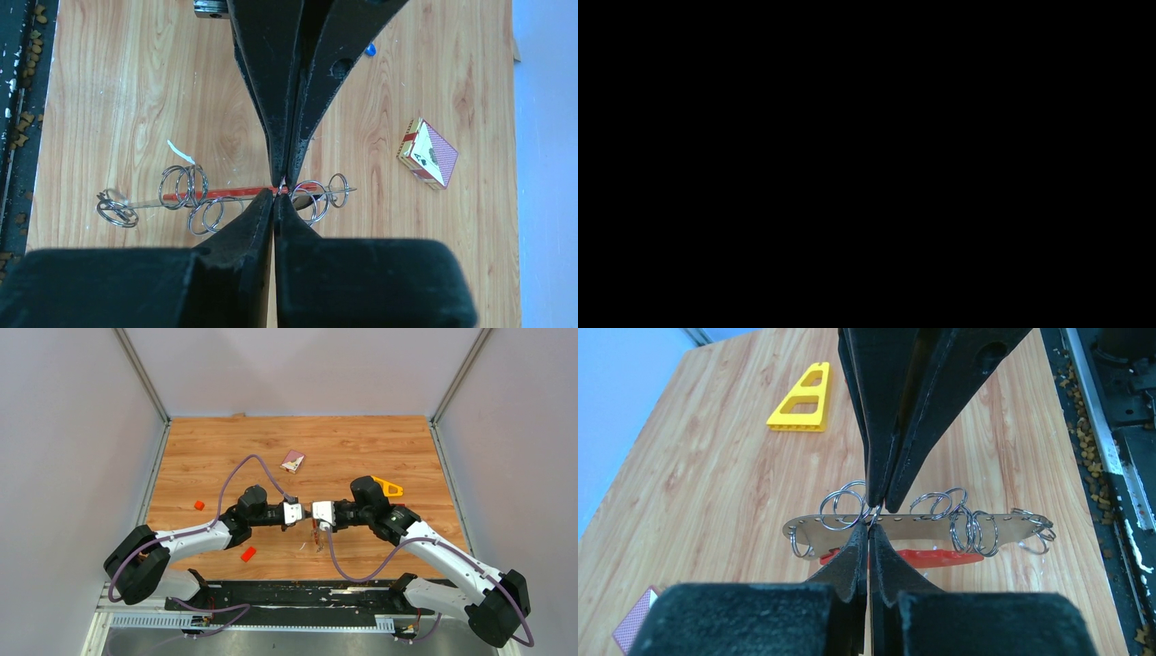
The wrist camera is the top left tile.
Depth of the card box at (427,152) from the viewer?
1. 41.0 centimeters
2. 26.4 centimeters
1.
Determine the physical width of the card box at (427,152).
1. 1.3 centimeters
2. 2.5 centimeters
3. 9.5 centimeters
4. 4.9 centimeters
3.
